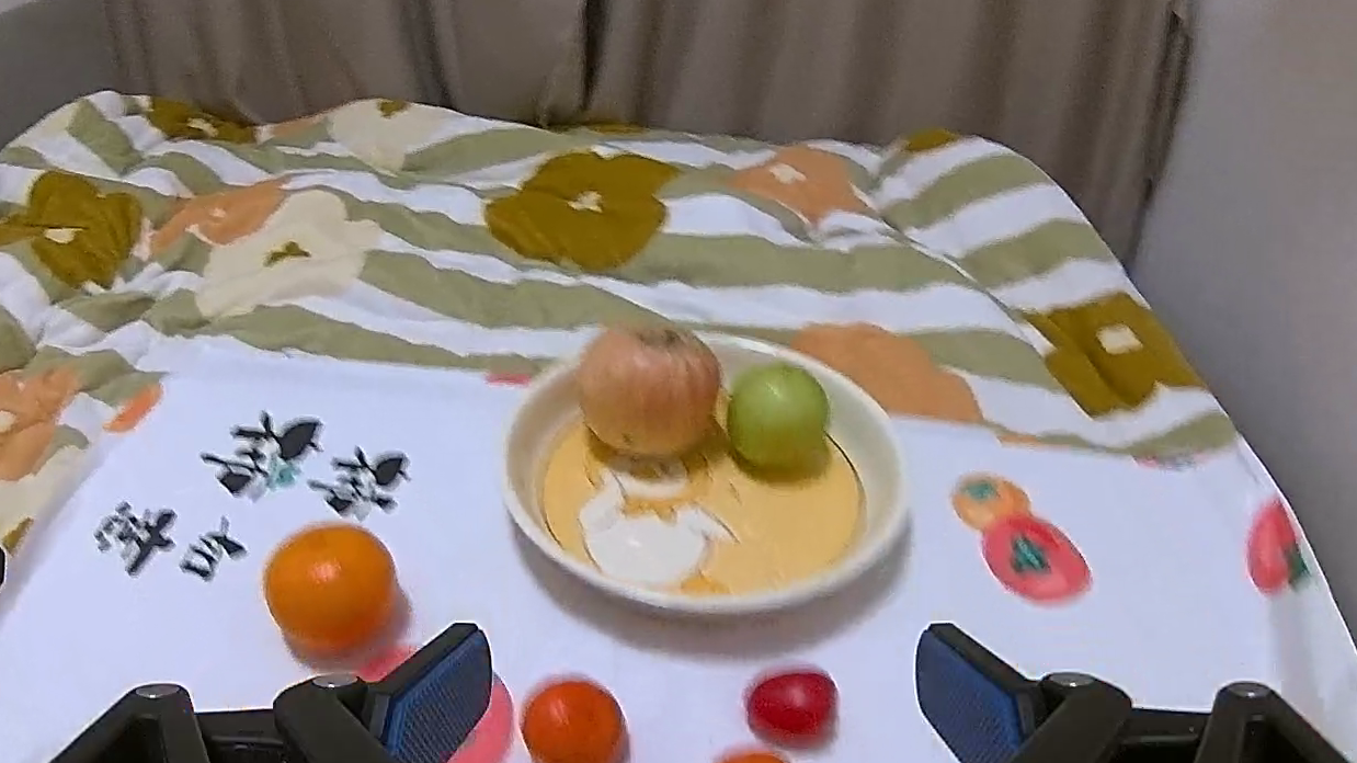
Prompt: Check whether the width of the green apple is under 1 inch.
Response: No.

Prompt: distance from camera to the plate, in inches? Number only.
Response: 16.6

